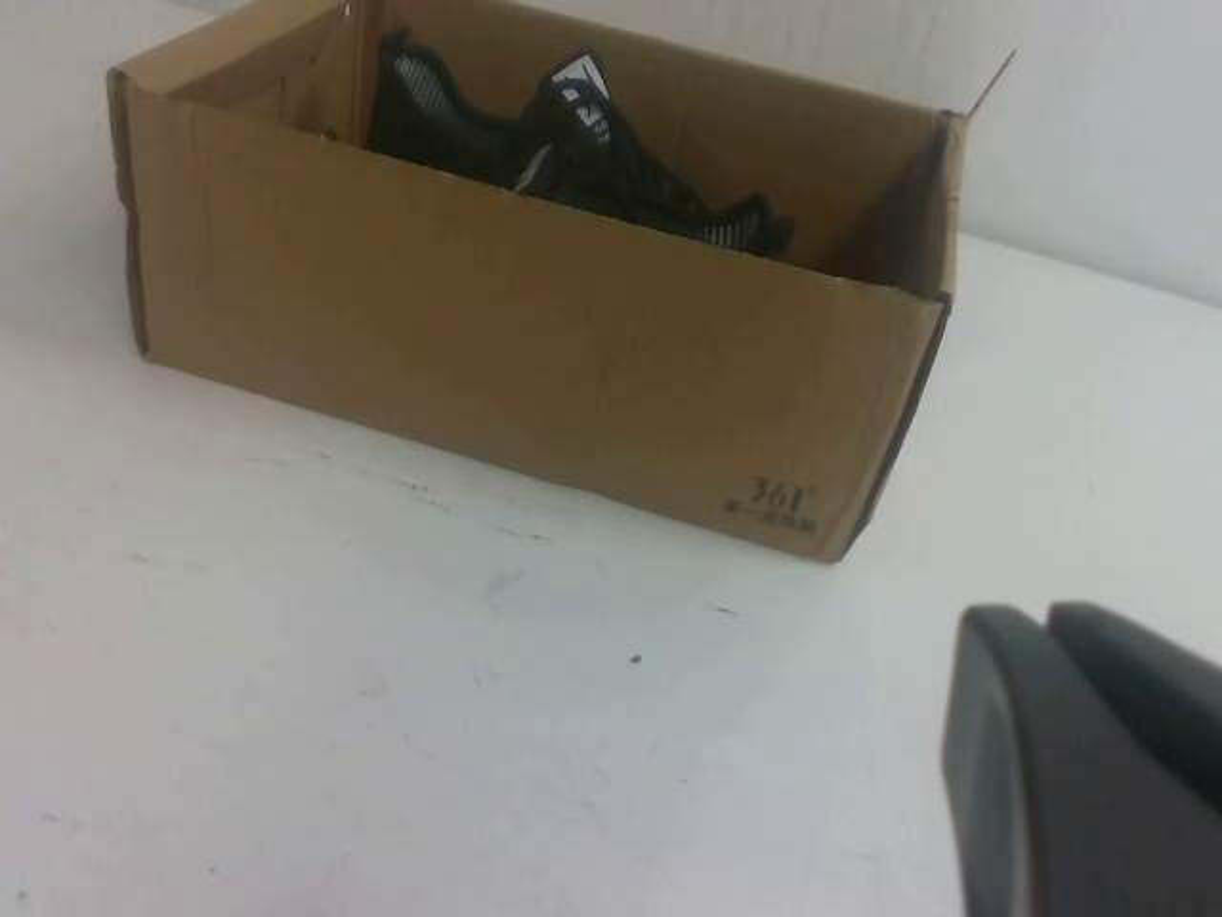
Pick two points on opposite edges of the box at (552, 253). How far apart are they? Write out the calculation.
Actual span ~ 32.7 cm
Edge pixels: (113, 149), (938, 346)
Span in the image = sqrt((938 - 113)**2 + (346 - 149)**2) = 848 px
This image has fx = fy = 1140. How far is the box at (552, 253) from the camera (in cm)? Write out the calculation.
Distance from the camera = focal length * actual span / span in the image = 1140 * 32.7 / 848 = 44.0 cm
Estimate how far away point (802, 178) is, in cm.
58.9
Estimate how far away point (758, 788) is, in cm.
36.8
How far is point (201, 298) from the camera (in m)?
0.490
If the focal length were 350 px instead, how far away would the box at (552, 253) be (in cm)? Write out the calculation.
Distance from the camera = focal length * actual span / span in the image = 350 * 32.7 / 848 = 13.5 cm
